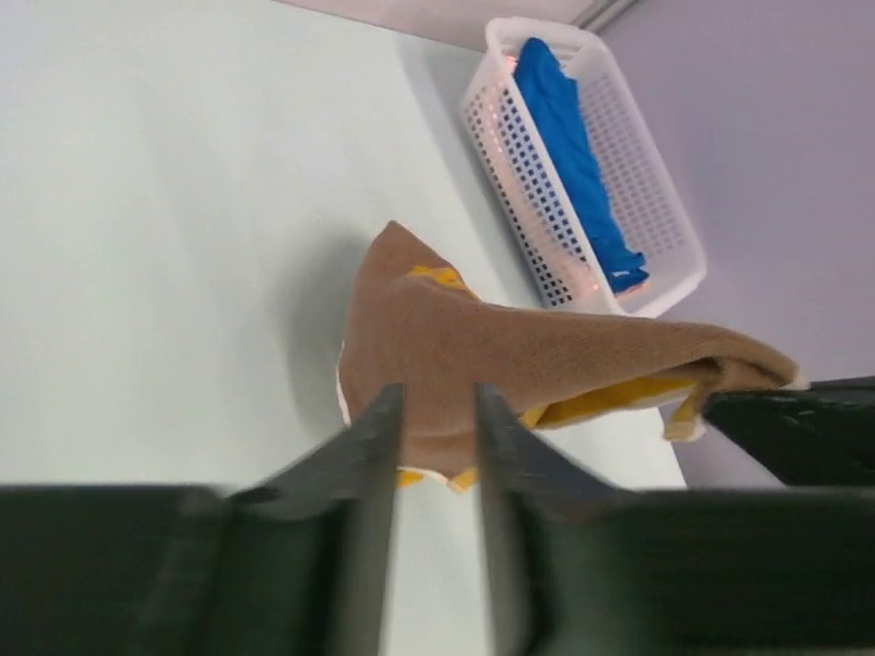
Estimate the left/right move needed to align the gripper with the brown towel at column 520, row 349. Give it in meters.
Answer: My estimate is 0.038 meters to the right.
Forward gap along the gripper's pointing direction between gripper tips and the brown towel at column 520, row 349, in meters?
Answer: 0.071 meters ahead.
